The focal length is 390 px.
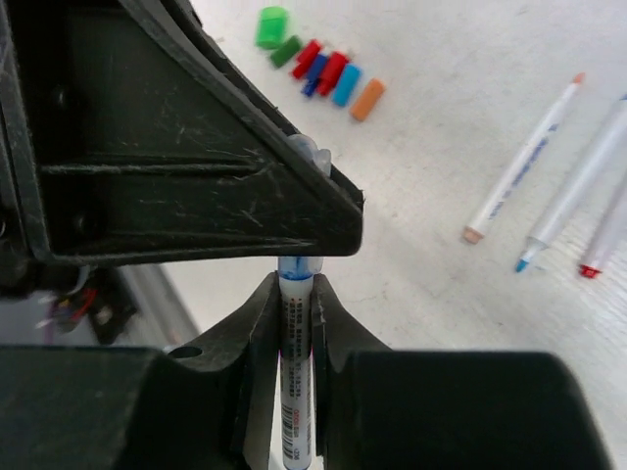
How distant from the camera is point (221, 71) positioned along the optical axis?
0.338ft

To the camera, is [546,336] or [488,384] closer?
[488,384]

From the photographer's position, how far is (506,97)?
23.9 centimetres

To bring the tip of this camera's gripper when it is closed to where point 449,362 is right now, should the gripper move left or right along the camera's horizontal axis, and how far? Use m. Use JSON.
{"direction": "right", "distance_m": 0.018}

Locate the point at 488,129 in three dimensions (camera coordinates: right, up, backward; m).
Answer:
(0.111, 0.071, -0.243)

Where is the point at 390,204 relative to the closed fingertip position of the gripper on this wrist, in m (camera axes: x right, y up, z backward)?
(0.061, 0.043, -0.124)

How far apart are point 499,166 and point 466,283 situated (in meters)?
0.075

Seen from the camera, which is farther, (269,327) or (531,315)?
(531,315)

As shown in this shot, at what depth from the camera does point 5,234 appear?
89mm

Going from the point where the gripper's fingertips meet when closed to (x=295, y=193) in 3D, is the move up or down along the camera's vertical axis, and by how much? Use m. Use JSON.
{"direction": "up", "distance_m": 0.028}

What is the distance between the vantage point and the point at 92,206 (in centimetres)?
9.8

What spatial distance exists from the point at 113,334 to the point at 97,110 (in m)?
0.400

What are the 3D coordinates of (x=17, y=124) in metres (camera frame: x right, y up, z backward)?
(-0.064, 0.025, -0.082)

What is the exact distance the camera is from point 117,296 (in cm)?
42.9

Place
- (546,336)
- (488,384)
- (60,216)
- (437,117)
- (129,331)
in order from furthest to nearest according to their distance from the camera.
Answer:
1. (129,331)
2. (437,117)
3. (546,336)
4. (60,216)
5. (488,384)

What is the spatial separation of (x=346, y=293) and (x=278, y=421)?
4.70 inches

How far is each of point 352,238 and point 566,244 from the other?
17.1cm

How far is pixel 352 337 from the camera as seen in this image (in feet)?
0.283

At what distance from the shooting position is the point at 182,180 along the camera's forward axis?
9.5cm

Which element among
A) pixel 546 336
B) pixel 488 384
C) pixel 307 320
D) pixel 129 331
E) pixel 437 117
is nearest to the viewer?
pixel 488 384

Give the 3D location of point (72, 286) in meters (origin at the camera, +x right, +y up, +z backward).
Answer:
(-0.273, -0.052, -0.430)

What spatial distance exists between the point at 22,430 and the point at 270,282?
0.103 metres

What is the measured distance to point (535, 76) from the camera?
0.232 metres

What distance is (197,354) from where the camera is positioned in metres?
0.074

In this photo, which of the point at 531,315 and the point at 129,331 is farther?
the point at 129,331

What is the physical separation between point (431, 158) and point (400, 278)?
8.5cm

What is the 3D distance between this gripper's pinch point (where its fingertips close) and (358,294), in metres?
0.137
